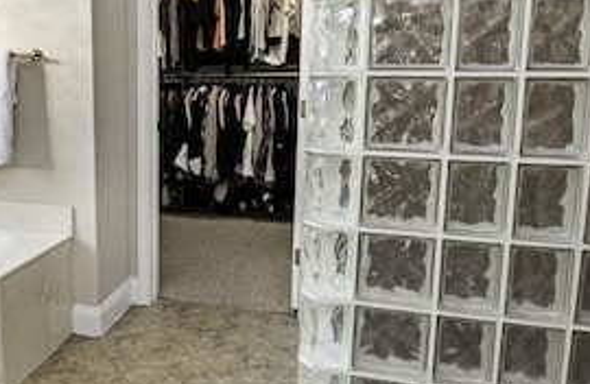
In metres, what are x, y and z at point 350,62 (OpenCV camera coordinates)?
(0.12, -0.31, 1.56)

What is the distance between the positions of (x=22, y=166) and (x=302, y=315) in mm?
1525

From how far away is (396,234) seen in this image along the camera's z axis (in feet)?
5.34

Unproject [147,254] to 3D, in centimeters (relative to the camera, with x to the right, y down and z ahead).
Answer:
(-74, 31, 306)

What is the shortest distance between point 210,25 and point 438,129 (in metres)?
3.20

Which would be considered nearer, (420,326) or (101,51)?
(420,326)

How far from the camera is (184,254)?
12.9ft

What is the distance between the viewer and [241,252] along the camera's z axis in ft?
13.4

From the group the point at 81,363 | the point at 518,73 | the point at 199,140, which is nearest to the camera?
the point at 518,73

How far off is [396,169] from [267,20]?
306 centimetres

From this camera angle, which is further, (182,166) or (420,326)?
(182,166)

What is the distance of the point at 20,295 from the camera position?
2.25 metres

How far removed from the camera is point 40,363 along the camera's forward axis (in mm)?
2414

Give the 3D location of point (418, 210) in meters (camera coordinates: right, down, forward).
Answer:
(0.28, 0.04, 1.62)

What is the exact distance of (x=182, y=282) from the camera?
3417 mm

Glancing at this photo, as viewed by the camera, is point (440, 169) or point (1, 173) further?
point (1, 173)

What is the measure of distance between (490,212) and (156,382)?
142 centimetres

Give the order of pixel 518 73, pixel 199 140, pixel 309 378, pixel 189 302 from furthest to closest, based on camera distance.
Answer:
pixel 199 140, pixel 189 302, pixel 309 378, pixel 518 73

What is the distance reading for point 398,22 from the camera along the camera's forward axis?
4.99 ft

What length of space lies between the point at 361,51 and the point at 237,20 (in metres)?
3.09

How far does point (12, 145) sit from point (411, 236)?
1793 millimetres

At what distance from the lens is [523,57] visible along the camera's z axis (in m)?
1.51

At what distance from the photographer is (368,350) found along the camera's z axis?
5.69 feet
